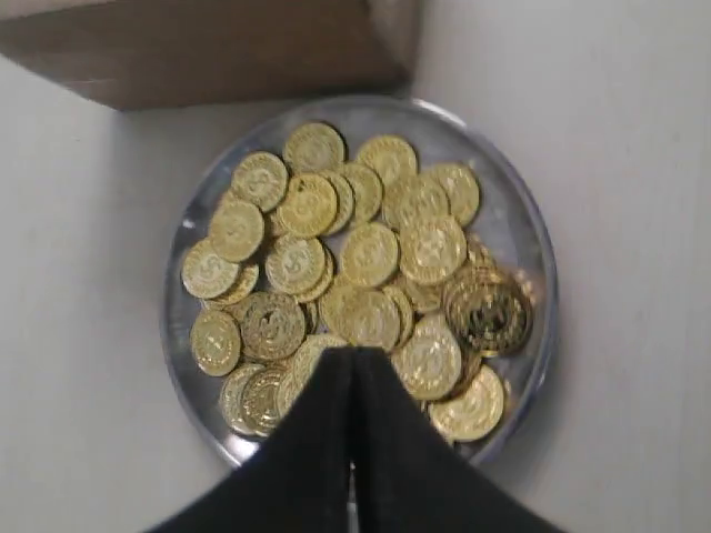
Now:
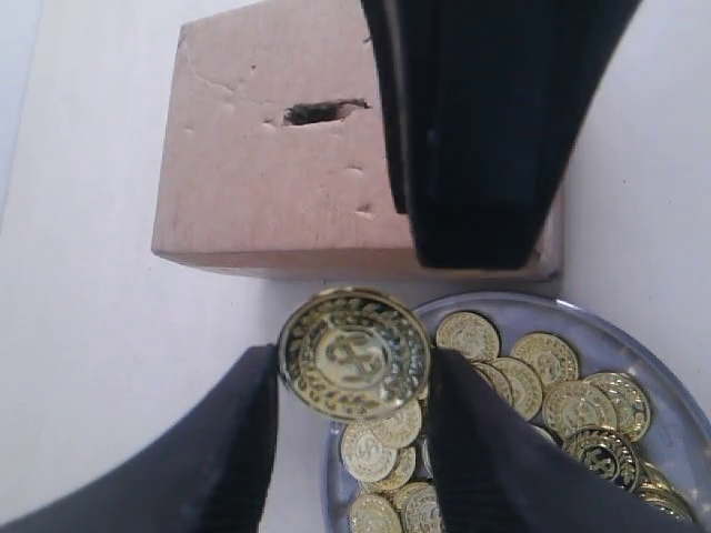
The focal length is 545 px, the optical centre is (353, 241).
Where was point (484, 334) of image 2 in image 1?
[331, 143]
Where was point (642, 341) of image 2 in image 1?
[478, 134]
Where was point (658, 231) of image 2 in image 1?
[500, 26]
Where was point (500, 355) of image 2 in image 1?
[344, 161]
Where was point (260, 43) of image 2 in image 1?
out of view
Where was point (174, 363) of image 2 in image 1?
[14, 213]
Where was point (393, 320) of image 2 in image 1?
moved
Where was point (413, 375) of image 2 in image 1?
moved
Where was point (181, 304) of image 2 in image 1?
[23, 150]
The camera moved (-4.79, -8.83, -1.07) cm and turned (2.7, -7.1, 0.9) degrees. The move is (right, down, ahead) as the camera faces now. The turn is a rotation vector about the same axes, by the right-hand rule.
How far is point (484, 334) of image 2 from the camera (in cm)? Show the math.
Same point in image 1: (331, 143)
Lens distortion: small
Corrected for the turn = (331, 143) rotated by (-2.7, 7.1, -0.9) degrees = (397, 169)
Shift in y = 169 - 334 = -165 px
Pixels from centre = 169 - 241 = -72 px
Depth = (focal length * move down - pixels from centre * move ahead) / shift = (545 * (-8.83) - (-72) * (-1.07)) / (-165) = (-4812.35 - 77.04) / (-165) = -4889.39 / (-165) = 29.6 cm
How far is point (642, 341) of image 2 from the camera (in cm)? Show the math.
Same point in image 1: (478, 134)
Lens distortion: small
Corrected for the turn = (478, 134) rotated by (-2.7, 7.1, -0.9) degrees = (549, 154)
Shift in y = 154 - 341 = -187 px
Pixels from centre = 154 - 241 = -87 px
Depth = (focal length * move down - pixels from centre * move ahead) / shift = (545 * (-8.83) - (-87) * (-1.07)) / (-187) = (-4812.35 - 93.09) / (-187) = -4905.44 / (-187) = 26.2 cm
